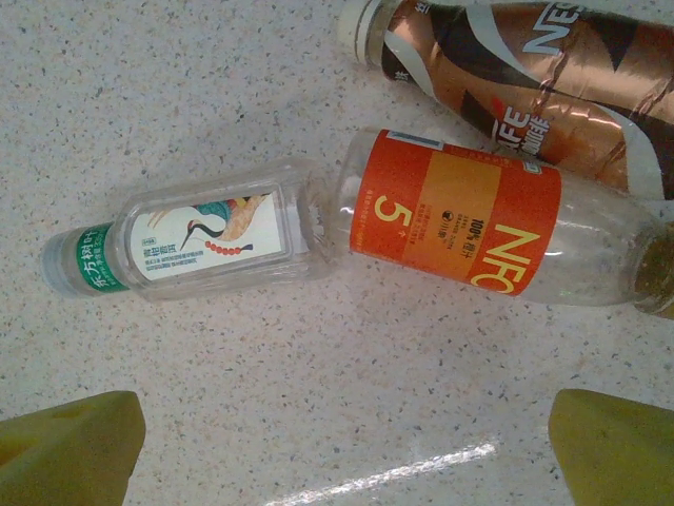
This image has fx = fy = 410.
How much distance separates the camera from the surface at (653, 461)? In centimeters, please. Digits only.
6.5

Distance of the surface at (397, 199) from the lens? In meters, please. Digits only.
0.163

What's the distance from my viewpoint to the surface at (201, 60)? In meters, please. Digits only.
0.245

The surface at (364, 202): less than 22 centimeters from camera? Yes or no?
yes

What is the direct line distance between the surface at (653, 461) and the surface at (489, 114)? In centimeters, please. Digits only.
14.1

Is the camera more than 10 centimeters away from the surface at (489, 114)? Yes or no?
yes

